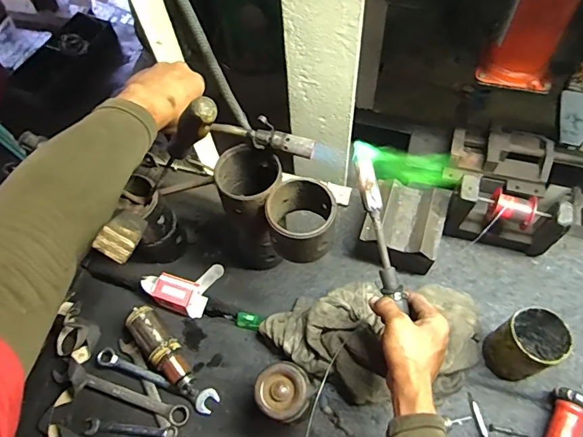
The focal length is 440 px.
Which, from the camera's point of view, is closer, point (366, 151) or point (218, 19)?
point (366, 151)

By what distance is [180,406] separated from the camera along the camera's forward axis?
67.1 cm

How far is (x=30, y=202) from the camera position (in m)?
0.31

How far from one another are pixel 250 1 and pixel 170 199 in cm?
155.7

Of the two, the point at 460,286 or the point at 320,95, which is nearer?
the point at 460,286

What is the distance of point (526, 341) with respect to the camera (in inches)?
25.83

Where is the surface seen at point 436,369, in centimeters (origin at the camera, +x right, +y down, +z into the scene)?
(16.3, 16.9, 50.0)

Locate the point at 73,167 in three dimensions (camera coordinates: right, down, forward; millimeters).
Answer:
(-173, -40, 352)

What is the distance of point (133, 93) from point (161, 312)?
1.320 ft

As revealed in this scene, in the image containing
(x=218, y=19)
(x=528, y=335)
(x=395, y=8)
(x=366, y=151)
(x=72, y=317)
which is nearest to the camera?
(x=366, y=151)

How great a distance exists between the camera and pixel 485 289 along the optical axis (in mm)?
731

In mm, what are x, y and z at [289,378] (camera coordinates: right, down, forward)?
(-3, 207, 575)

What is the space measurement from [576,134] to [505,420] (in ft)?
3.75

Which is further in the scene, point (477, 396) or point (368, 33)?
point (368, 33)

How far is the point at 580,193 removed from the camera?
4.103 feet

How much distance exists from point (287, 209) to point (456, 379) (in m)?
0.35

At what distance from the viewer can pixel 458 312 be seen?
25.80 inches

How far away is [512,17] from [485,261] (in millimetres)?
402

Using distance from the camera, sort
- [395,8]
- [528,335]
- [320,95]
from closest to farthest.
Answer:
[528,335], [320,95], [395,8]

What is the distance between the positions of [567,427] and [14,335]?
0.66m

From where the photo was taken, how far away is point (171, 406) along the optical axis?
26.27 inches

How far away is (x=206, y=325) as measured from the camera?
2.416ft

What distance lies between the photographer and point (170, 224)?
2.315ft
